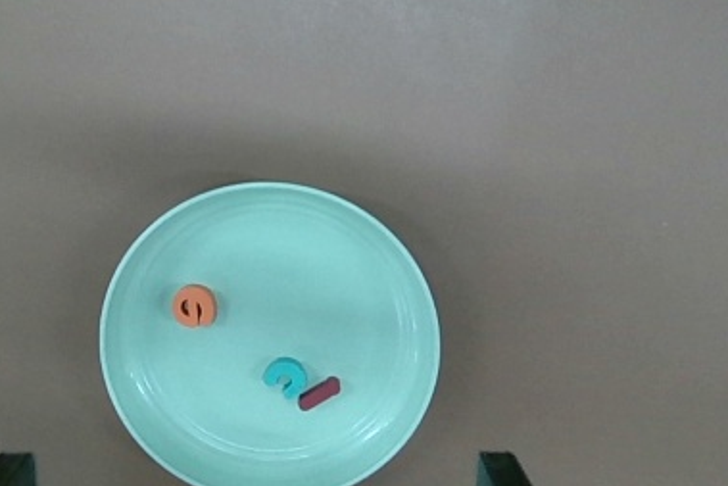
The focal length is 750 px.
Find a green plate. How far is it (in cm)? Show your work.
Pixel: (314, 285)
Edges: (100, 342), (438, 342)
Size in the image = 438 - 100 = 338 px
Actual size ~ 19.6 cm
Depth = focal length * actual size / size in the image = 750 * 19.6 / 338 = 43.5 cm
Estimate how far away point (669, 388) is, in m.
0.460
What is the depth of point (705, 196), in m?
0.439
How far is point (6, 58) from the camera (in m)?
0.430
